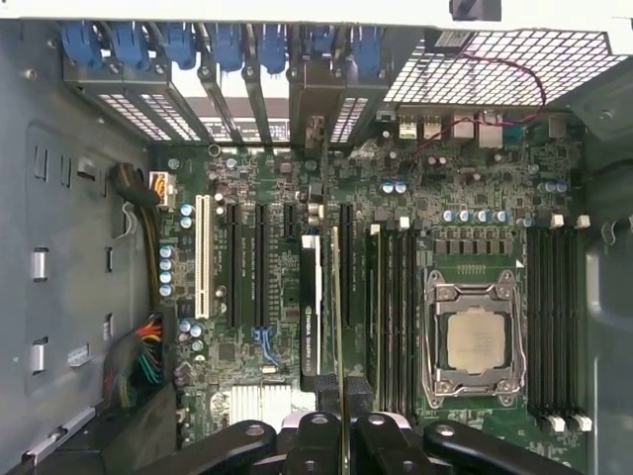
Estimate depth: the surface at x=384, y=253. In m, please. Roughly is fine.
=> 0.29 m.
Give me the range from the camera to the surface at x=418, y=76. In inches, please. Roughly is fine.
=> 9 in.
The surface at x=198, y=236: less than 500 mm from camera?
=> Yes.
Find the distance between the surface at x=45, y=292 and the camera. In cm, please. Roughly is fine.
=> 17 cm.
